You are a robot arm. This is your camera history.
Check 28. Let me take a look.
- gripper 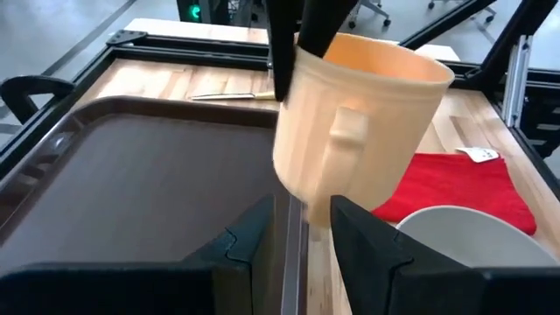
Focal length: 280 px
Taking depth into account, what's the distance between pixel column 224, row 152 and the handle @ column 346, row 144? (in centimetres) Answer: Roughly 30.4 cm.
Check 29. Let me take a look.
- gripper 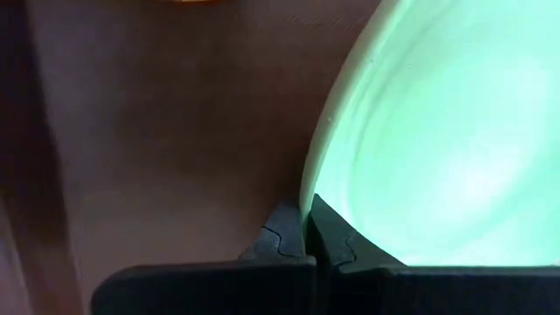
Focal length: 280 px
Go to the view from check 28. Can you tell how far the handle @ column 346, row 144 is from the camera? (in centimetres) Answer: Roughly 13.6 cm.
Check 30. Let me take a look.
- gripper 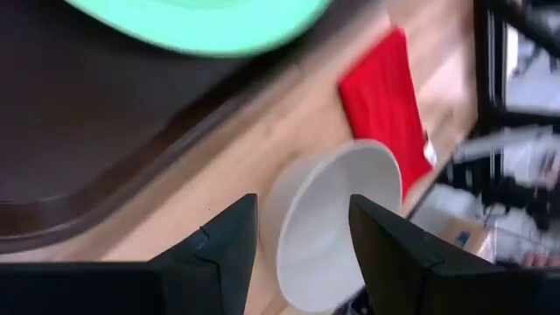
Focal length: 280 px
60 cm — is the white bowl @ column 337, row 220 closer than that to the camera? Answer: Yes.
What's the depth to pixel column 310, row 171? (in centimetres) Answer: Roughly 23.4 cm.
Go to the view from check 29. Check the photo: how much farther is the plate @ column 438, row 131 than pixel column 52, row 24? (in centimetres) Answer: Roughly 2.5 cm.
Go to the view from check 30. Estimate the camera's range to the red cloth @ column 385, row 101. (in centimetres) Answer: Roughly 34.8 cm.
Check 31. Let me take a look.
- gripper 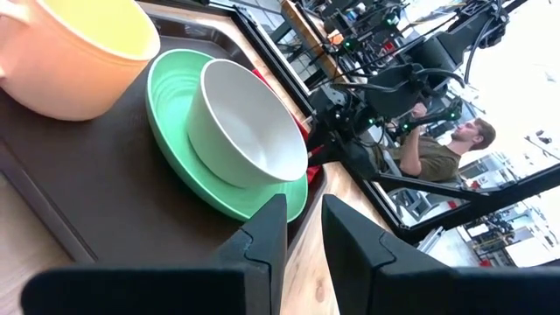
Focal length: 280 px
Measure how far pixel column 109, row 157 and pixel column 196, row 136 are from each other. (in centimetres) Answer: Roughly 8.7 cm.
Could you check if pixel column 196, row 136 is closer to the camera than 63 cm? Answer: Yes.
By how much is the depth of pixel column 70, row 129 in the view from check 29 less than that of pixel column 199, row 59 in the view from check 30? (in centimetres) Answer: 9.4 cm.
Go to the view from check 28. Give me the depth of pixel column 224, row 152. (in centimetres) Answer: Roughly 41.7 cm.
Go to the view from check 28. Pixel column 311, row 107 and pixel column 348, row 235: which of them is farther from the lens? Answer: Pixel column 311, row 107.
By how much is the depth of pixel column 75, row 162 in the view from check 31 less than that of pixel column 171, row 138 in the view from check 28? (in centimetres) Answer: 20.6 cm.
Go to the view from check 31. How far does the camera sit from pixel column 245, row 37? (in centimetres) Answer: Roughly 71.2 cm.
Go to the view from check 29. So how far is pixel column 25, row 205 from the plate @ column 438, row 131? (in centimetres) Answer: Roughly 17.4 cm.
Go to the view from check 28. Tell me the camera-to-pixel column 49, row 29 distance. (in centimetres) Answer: Roughly 239.8 cm.
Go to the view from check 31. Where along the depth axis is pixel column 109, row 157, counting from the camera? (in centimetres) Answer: Roughly 25.1 cm.
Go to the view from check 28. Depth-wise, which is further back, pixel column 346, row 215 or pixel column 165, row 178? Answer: Pixel column 165, row 178.
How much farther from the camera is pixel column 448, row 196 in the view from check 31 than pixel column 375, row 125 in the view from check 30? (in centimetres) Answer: 35.0 cm.
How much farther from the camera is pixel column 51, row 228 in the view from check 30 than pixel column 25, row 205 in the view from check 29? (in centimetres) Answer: 5.4 cm.
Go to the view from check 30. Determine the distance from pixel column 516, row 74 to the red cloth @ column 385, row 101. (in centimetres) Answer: Roughly 39.6 cm.
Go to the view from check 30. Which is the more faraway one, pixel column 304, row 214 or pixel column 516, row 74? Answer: Pixel column 516, row 74.
